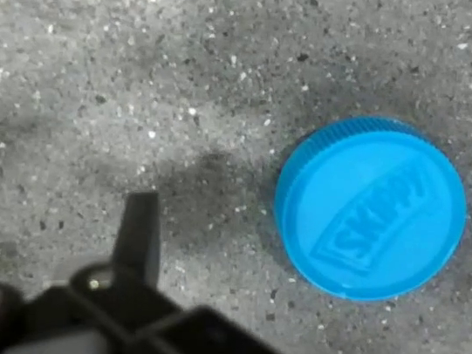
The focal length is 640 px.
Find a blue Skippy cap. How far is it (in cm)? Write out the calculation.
Pixel: (368, 197)
Endpoints: (298, 147), (436, 271)
Span in the image = √((436 - 298)² + (271 - 147)²) = 186 px
Real span ≈ 7.3 cm
Distance = focal length · real span / span in the image = 640 · 7.3 / 186 = 25.1 cm
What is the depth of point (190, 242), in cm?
26.6
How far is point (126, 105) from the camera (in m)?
0.247
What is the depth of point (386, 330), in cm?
28.4
